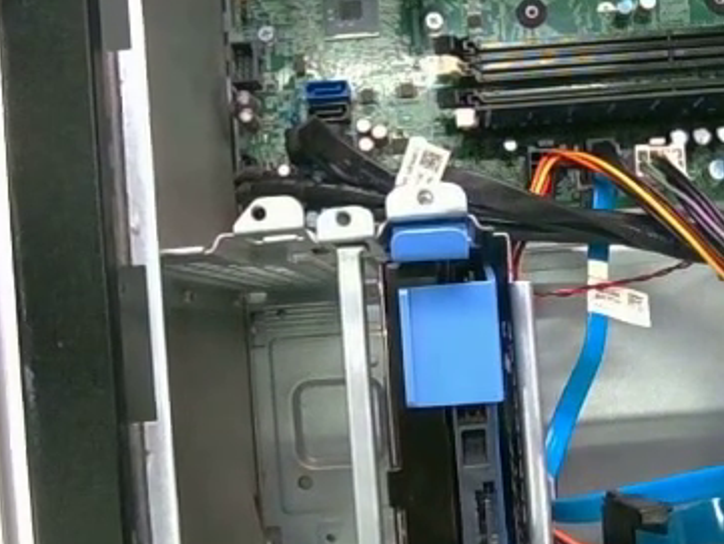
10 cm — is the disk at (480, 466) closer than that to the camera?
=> Nope
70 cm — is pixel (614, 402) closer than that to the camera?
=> Yep
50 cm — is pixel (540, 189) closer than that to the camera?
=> Yep
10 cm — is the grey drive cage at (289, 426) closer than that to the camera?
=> Nope
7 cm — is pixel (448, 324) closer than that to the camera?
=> Nope
